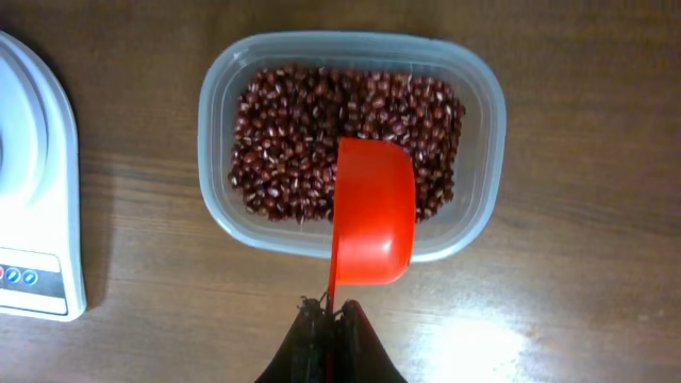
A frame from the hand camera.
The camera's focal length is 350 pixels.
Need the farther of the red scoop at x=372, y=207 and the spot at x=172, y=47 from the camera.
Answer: The spot at x=172, y=47.
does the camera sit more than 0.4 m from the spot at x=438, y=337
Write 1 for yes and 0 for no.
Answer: 0
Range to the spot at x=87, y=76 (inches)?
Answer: Roughly 10 in.
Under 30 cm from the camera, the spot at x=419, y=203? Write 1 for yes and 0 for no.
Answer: 1
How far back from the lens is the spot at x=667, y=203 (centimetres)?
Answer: Roughly 25 cm.
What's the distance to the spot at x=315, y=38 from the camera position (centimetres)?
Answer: Roughly 18 cm.
